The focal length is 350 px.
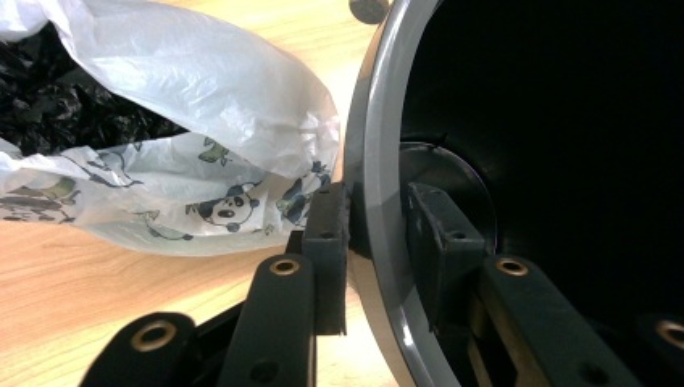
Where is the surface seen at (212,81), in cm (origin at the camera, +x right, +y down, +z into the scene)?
(-7.9, -6.9, 21.3)

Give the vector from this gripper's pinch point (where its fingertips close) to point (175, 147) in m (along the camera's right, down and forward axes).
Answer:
(-0.114, -0.035, 0.103)

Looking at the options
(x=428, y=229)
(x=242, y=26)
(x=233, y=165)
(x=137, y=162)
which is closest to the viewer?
(x=428, y=229)

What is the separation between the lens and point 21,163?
14.8 centimetres

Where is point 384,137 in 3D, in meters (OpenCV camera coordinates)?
(0.012, -0.015, 0.093)

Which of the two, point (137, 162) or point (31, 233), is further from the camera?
point (31, 233)

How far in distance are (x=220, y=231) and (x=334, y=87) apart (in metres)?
0.218

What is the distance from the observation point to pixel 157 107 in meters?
0.191

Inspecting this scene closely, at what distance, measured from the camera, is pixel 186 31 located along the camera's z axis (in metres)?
0.230

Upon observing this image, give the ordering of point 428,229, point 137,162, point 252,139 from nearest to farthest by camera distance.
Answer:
point 428,229 < point 137,162 < point 252,139

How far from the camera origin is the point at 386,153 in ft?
0.306

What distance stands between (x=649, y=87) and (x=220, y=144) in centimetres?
24.9

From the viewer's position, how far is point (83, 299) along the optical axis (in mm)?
323

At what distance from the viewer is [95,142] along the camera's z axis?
248 millimetres

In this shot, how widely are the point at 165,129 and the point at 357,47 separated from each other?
0.251m

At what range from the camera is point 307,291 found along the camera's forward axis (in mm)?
64

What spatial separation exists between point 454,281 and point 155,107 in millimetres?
184

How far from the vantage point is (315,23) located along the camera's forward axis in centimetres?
40.1

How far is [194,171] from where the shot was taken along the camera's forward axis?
0.233 meters

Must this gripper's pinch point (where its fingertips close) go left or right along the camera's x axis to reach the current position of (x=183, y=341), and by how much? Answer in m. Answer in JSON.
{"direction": "left", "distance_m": 0.036}

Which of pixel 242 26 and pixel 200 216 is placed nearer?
pixel 200 216

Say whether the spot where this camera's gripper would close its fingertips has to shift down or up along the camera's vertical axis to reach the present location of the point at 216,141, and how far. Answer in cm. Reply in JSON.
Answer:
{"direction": "up", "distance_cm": 4.1}

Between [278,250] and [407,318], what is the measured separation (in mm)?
282

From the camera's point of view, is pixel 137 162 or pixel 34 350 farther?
pixel 34 350

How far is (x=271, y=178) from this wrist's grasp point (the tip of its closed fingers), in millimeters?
183

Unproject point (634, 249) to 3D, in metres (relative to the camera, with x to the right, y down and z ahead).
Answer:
(0.174, 0.033, 0.206)

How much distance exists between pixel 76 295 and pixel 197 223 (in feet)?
0.583
